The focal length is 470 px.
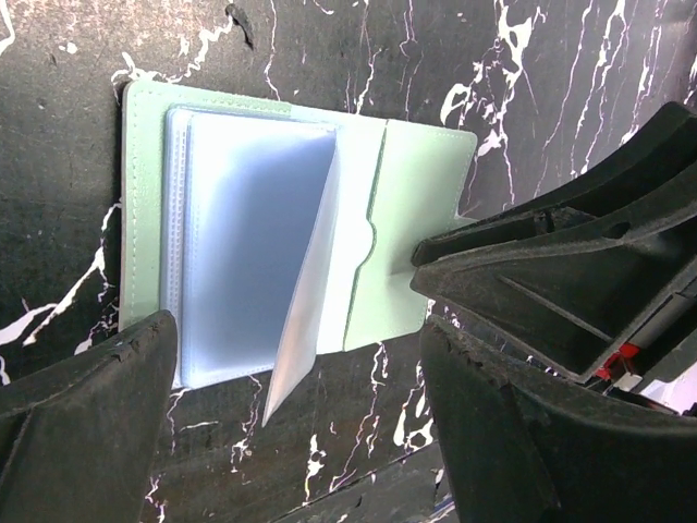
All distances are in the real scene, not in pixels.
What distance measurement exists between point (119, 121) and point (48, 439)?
0.313 ft

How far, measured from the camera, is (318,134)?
0.173 m

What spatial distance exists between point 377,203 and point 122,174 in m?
0.105

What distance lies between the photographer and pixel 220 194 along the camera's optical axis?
0.155 metres

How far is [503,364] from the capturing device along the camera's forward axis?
102mm

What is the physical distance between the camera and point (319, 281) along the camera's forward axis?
188 mm

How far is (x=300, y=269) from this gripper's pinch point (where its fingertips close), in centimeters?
4.2

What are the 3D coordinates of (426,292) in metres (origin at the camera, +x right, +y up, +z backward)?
(0.034, -0.014, -0.213)

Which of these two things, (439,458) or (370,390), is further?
(439,458)

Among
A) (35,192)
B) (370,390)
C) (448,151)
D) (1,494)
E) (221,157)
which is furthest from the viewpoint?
(370,390)

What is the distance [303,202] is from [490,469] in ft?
0.371

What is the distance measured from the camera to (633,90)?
33.7 centimetres

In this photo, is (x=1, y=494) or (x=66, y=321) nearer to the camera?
(x=1, y=494)

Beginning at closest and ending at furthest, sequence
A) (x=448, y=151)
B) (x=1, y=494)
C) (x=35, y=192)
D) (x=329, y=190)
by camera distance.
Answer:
(x=1, y=494) < (x=35, y=192) < (x=329, y=190) < (x=448, y=151)

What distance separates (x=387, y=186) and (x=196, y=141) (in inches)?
3.47

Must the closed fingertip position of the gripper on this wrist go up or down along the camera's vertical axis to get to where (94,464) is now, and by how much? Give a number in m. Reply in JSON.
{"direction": "down", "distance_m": 0.020}

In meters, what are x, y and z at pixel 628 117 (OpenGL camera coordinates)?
(0.194, 0.100, -0.345)

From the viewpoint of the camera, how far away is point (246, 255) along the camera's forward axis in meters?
0.169

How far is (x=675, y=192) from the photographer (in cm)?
16.6

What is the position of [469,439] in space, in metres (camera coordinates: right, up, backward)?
(0.027, -0.039, -0.107)

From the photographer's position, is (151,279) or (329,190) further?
(329,190)

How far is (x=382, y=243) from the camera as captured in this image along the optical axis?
215 mm

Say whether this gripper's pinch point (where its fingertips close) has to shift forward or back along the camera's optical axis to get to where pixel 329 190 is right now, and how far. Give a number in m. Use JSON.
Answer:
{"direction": "forward", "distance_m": 0.027}

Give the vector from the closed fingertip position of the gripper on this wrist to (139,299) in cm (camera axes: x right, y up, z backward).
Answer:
(-5.3, 0.7, -0.3)

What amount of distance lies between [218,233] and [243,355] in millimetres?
53

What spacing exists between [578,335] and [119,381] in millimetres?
175

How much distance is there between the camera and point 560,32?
261mm
